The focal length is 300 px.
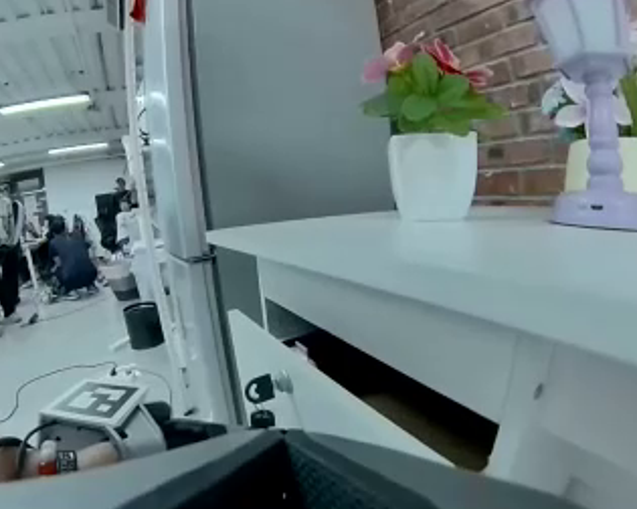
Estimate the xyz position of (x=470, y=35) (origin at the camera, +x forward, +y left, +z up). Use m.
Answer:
(0.593, -0.349, 0.497)

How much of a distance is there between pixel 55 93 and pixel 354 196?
15.405 ft

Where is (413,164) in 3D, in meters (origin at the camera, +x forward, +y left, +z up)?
(0.233, -0.074, 0.070)

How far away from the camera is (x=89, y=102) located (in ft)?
10.094

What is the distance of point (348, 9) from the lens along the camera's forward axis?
0.673m

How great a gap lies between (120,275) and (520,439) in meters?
3.265

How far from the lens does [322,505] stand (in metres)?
0.078

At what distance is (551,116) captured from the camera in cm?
29.6

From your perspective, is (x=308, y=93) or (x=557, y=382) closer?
(x=557, y=382)

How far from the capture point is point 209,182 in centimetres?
53.2

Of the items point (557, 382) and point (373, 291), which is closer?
point (557, 382)

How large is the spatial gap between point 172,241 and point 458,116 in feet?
1.935

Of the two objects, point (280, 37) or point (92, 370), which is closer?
point (280, 37)

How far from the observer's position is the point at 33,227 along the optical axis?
11.577ft

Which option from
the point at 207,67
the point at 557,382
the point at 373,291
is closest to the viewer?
the point at 557,382

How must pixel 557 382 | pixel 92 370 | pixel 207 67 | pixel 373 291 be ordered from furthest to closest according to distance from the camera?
pixel 92 370 → pixel 207 67 → pixel 373 291 → pixel 557 382

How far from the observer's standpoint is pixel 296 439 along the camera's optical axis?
93 mm

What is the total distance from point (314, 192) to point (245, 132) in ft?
0.630

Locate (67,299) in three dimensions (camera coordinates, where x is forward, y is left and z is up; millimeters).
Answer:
(2839, 2897, -482)

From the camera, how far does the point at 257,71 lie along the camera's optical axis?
568mm

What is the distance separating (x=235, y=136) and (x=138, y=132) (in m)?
0.611

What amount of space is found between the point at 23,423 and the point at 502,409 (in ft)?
5.696

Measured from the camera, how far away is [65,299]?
2.848 meters
